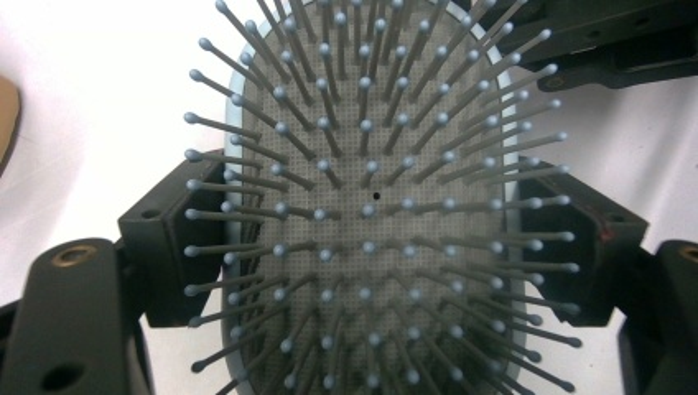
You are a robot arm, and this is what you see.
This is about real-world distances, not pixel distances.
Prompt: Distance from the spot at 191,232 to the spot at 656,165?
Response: 16.7 centimetres

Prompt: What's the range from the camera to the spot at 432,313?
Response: 8.3 centimetres

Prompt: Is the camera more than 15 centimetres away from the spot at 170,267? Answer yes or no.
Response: no

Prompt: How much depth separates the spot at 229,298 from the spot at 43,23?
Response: 6.6 centimetres

